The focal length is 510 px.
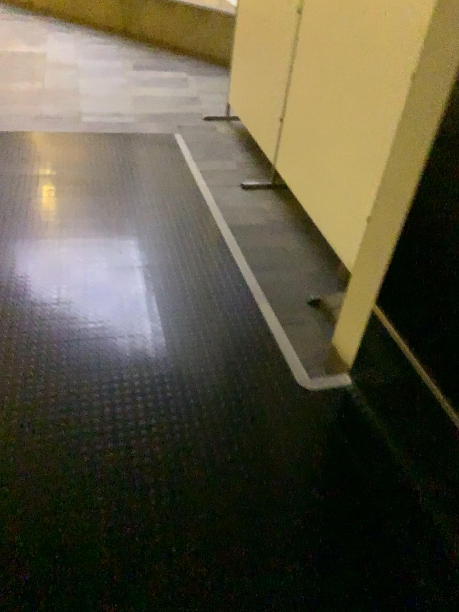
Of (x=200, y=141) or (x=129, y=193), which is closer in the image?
(x=129, y=193)

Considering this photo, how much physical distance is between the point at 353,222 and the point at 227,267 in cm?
63

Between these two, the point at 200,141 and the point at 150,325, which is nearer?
the point at 150,325

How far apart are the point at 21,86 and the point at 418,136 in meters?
3.82

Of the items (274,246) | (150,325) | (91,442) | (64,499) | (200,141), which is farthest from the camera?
(200,141)

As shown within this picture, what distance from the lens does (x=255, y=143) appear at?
3.81 metres

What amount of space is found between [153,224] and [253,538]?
176 cm

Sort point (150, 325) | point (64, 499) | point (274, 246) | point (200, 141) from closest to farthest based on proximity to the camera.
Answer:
point (64, 499), point (150, 325), point (274, 246), point (200, 141)

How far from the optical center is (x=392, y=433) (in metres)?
1.63

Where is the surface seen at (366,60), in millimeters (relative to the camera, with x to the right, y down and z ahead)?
(592, -1034, 2205)

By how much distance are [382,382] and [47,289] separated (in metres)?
1.39

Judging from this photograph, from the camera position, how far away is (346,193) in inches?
96.4

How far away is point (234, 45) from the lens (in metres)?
3.95

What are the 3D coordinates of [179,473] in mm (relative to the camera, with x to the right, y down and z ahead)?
(-143, 505, 1486)

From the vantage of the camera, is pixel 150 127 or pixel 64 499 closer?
pixel 64 499

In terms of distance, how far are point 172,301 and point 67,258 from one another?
1.90 feet

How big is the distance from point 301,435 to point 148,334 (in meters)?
0.70

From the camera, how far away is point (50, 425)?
1577 millimetres

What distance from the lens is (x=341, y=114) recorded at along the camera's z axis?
245 cm

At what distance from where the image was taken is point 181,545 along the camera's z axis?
1.30 meters

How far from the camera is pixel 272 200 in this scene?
10.9 ft

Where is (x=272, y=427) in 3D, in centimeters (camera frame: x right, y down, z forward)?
(14, 42, 165)

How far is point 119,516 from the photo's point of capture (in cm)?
137
